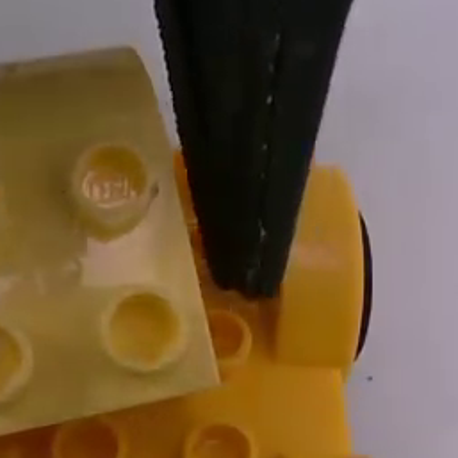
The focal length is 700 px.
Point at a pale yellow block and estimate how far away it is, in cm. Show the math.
Pixel: (29, 294)
Edges: (1, 65), (74, 416)
Size in pixels = sqrt((74 - 1)^2 + (416 - 65)^2) = 359 px
True size: about 4.1 cm
Distance = focal length * true size / size in pixels = 700 * 4.1 / 359 = 8.0 cm
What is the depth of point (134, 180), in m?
0.079
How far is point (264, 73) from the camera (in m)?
0.069
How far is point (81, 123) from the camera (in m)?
0.080
